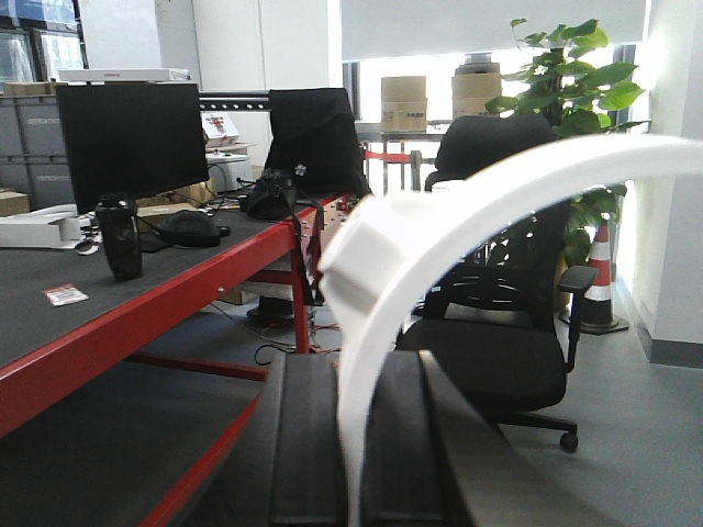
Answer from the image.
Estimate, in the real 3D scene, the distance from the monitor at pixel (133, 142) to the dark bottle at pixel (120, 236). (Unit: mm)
353 millimetres
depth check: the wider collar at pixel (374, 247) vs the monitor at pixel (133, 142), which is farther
the monitor
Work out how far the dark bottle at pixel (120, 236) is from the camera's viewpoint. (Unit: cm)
128.7 centimetres
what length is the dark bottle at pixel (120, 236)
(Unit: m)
0.215 metres
